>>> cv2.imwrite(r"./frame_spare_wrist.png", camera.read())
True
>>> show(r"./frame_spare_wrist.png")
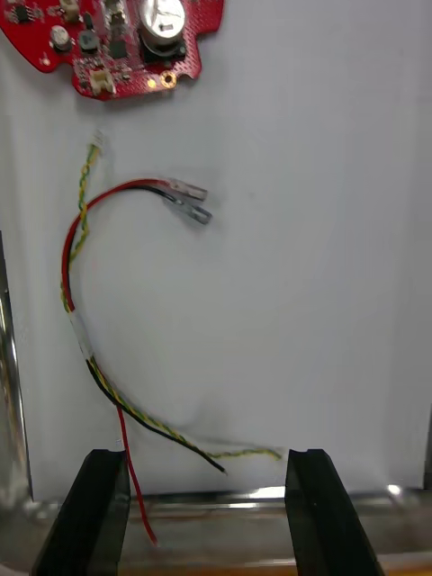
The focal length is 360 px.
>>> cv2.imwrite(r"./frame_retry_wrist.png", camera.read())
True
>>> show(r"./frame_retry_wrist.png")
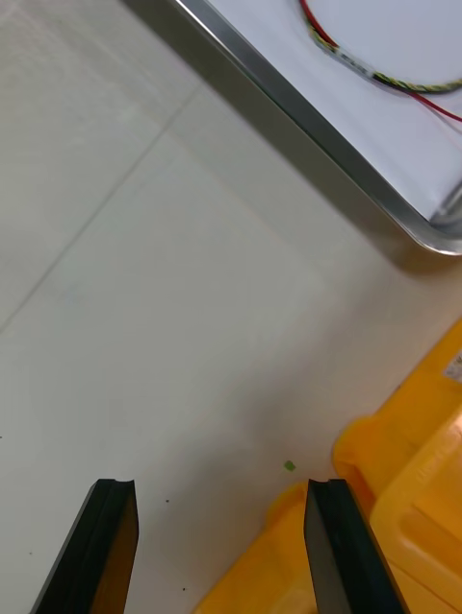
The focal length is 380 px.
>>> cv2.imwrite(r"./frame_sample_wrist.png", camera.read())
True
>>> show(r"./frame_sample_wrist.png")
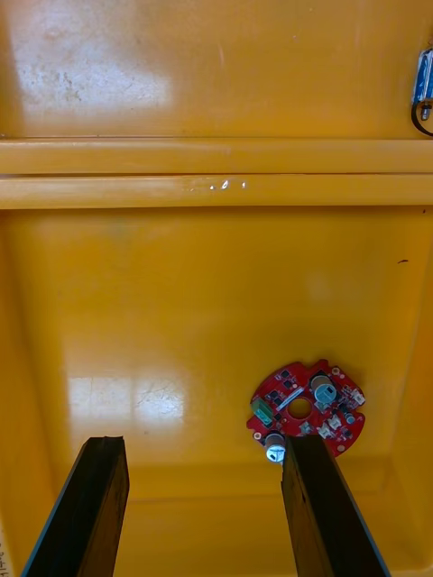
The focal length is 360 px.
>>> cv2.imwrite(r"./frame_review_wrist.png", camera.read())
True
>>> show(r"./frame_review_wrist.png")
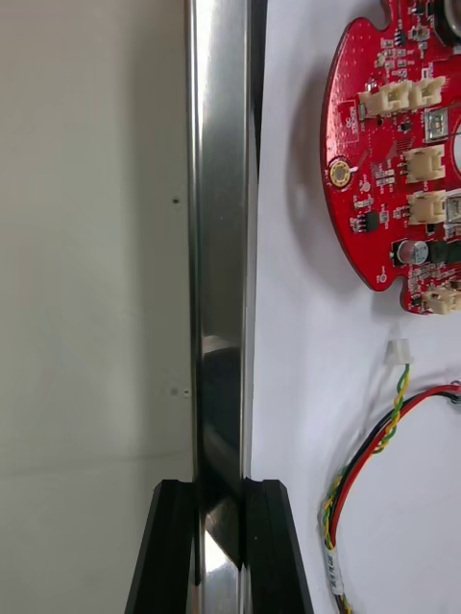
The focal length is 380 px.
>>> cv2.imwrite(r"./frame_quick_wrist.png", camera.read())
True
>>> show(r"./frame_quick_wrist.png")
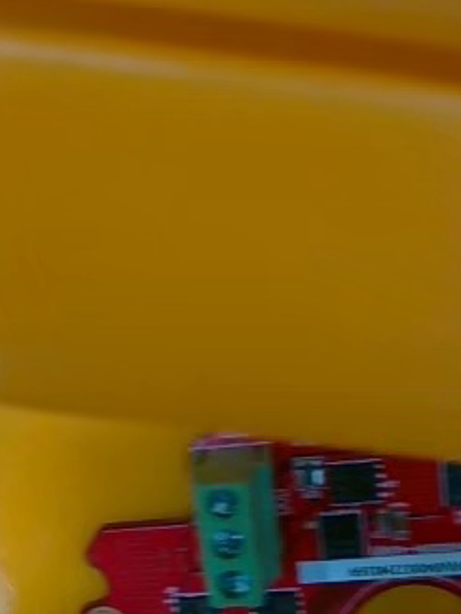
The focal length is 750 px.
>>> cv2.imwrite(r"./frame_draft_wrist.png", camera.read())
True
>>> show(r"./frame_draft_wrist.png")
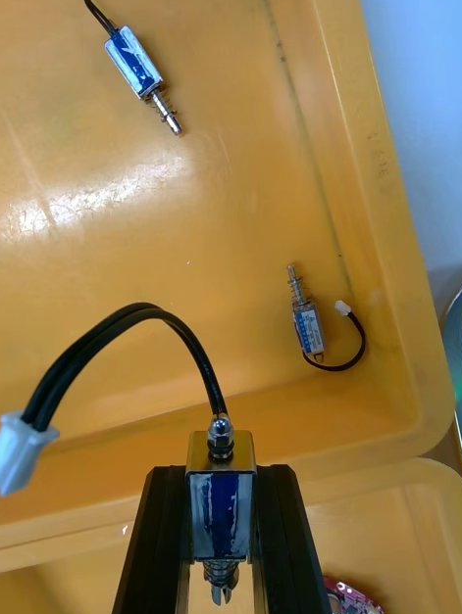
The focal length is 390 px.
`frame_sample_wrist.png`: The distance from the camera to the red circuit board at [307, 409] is 28.7 cm.
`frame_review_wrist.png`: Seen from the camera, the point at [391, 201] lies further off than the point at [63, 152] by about 2.0 cm.
